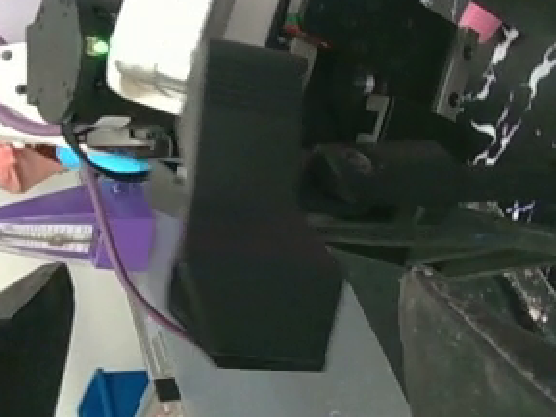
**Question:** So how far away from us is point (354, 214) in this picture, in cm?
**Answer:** 19.2 cm

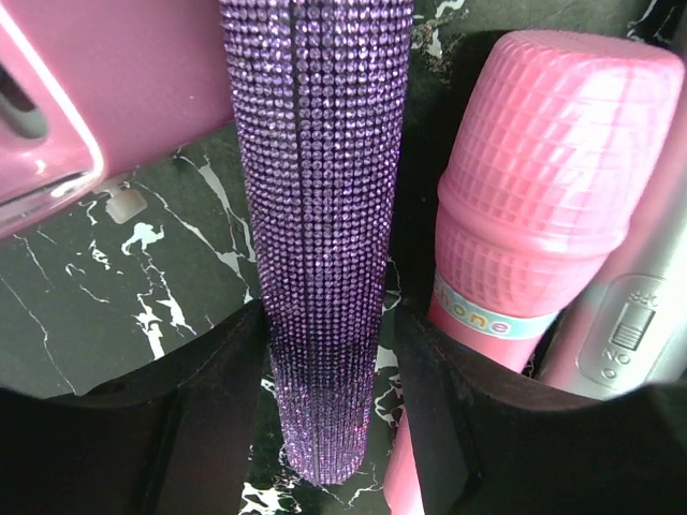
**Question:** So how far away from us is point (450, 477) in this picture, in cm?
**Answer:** 8.4 cm

